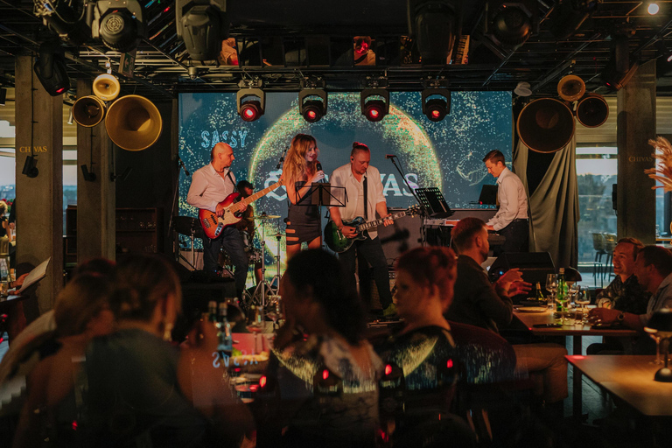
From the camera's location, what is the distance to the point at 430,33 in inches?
181

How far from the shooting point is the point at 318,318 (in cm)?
209

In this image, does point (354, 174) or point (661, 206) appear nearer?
point (354, 174)

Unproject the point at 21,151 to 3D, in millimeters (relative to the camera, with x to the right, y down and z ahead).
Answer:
(-3977, -913, 7387)

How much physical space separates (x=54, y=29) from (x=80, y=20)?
220 mm

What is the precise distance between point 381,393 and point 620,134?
24.5ft

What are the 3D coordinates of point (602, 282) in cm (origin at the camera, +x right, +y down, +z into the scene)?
(487, 106, 1067)

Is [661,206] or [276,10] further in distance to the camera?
[661,206]

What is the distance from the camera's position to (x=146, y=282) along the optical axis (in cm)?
209

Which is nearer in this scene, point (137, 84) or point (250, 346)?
point (250, 346)

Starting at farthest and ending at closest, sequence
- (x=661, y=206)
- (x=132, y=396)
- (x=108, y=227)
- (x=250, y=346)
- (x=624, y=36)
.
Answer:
(x=661, y=206), (x=108, y=227), (x=624, y=36), (x=250, y=346), (x=132, y=396)

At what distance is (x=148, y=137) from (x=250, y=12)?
208 cm

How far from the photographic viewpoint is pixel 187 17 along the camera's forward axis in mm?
4750

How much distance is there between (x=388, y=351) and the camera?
2074mm

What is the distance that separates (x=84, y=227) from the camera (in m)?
9.13

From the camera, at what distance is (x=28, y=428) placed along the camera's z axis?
1848 mm

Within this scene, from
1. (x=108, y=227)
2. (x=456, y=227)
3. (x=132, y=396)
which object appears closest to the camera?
(x=132, y=396)

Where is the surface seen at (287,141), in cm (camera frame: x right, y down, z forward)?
(-87, -149, 1052)

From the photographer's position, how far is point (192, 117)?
10.6 meters

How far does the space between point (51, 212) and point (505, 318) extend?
620 centimetres

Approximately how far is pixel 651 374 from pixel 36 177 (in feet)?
23.7

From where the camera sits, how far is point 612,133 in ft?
37.7

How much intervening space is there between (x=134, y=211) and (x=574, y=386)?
8.63m
